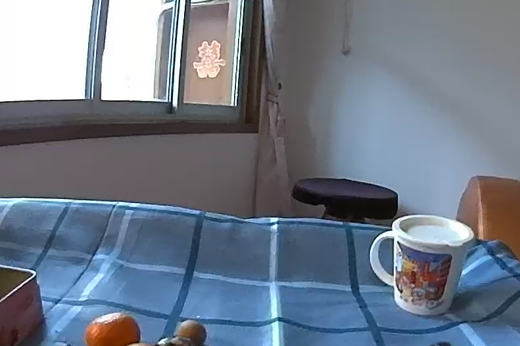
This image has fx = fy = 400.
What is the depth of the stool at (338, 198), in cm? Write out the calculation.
Physical size ~ 60.1 cm
Endpoints: (293, 191), (398, 208)
Size in the image = sqrt((398 - 293)**2 + (208 - 191)**2) = 106 px
Distance = focal length * physical size / size in the image = 400 * 60.1 / 106 = 226.8 cm
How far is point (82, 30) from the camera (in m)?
1.443
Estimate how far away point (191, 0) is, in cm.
186.4
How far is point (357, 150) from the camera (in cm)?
256.9
